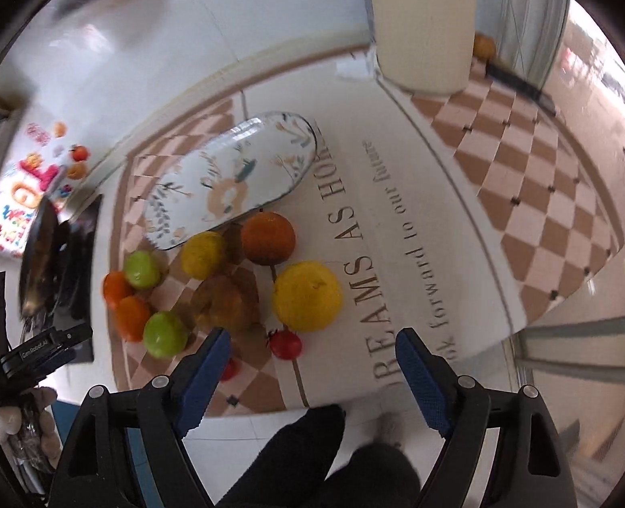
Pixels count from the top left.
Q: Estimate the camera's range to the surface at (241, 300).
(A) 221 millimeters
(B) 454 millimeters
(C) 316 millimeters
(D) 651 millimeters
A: A
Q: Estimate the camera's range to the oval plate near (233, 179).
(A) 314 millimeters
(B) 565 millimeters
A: A
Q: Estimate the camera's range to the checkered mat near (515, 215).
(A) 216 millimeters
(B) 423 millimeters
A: A
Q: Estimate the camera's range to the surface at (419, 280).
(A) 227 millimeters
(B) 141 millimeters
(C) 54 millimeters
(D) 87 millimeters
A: A
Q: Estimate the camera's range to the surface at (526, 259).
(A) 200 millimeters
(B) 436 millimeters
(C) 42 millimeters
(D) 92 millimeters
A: A
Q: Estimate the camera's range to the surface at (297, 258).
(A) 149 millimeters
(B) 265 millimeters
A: B
